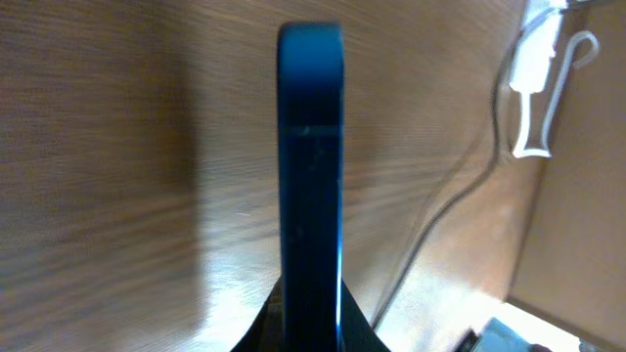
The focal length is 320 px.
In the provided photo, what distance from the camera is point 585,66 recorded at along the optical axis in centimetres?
69.0

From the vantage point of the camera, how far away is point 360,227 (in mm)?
225

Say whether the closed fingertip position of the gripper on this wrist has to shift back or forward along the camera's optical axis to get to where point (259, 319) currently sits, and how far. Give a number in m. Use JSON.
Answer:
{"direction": "back", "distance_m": 0.029}

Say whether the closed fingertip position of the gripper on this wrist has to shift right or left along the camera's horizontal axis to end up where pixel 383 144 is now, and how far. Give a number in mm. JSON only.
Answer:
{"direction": "right", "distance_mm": 50}

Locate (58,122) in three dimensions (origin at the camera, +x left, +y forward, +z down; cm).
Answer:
(7.6, 9.4, -1.6)

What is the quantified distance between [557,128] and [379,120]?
71.7 centimetres

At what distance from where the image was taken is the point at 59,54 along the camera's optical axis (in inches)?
3.58

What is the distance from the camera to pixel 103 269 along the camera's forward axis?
0.368 ft

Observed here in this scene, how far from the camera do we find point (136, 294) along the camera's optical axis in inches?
4.84

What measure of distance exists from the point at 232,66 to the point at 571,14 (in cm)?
69.7

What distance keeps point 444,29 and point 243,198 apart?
20.9 centimetres

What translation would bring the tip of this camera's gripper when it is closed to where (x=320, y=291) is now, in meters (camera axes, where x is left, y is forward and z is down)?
(-0.002, -0.033, -0.011)

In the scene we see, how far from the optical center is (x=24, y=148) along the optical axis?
9.0 centimetres

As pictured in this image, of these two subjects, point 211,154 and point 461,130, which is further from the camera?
point 461,130

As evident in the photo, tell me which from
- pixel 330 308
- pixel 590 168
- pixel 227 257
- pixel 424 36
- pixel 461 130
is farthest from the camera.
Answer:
pixel 590 168

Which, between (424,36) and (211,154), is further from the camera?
(424,36)

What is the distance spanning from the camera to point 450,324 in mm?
454

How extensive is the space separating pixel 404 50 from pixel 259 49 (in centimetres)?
11.8

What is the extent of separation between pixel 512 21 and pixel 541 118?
30.0 centimetres

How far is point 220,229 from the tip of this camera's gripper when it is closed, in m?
0.064

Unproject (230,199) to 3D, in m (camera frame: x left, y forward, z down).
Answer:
(0.038, 0.144, 0.010)

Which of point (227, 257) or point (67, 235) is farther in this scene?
point (227, 257)

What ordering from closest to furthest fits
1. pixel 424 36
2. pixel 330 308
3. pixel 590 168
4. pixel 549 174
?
pixel 330 308, pixel 424 36, pixel 590 168, pixel 549 174

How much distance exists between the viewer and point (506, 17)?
0.333 metres

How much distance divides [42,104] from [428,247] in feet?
1.047

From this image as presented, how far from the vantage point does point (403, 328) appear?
0.328 m

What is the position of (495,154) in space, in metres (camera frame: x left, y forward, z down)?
(-0.240, 0.417, -0.030)
